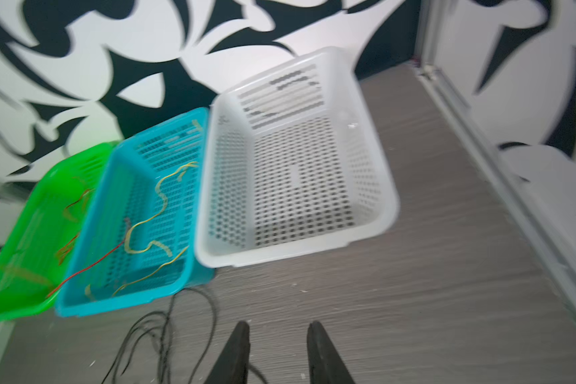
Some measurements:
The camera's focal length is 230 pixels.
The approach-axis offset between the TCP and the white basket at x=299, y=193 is 31.5 centimeters.
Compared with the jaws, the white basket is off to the right.
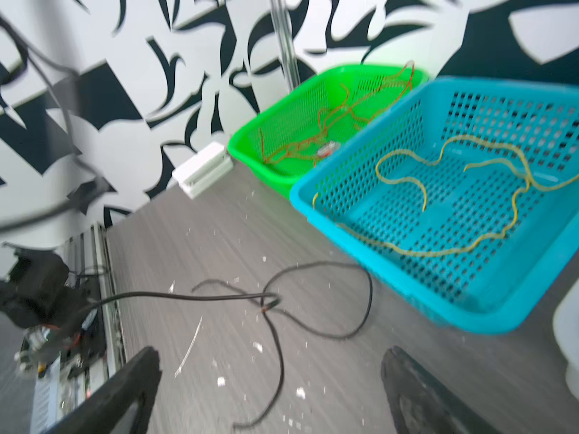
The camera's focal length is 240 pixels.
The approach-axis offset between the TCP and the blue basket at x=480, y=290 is 15.7 centimeters.
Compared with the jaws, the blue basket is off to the right.
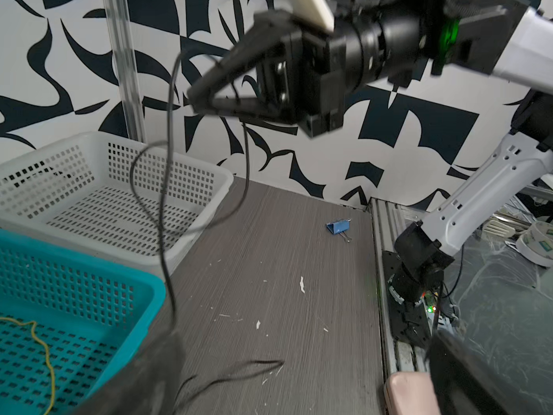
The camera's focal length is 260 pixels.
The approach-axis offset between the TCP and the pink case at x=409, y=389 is 15.8 centimeters.
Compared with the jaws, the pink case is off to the right.
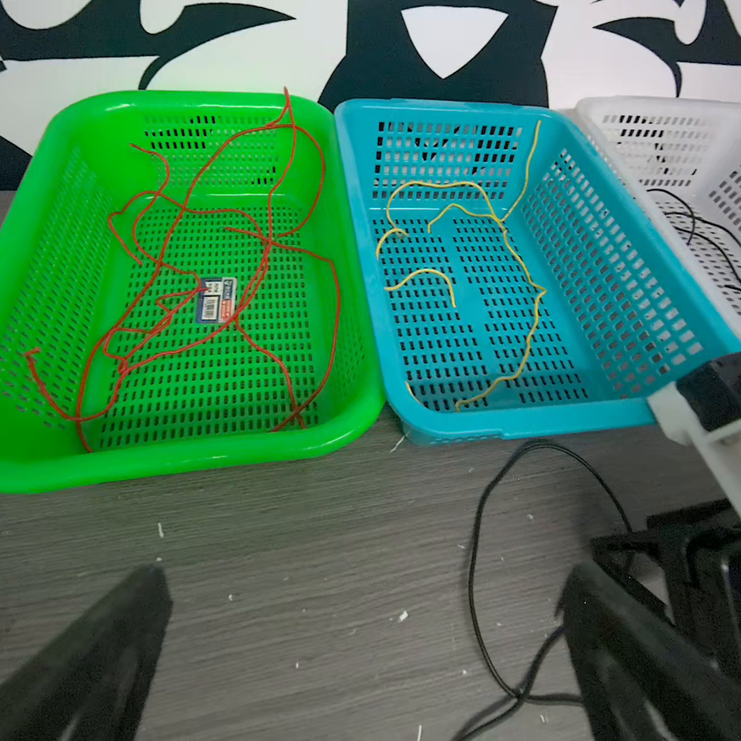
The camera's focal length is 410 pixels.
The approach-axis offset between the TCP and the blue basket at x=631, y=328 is 27.9 centimeters.
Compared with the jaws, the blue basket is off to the right.
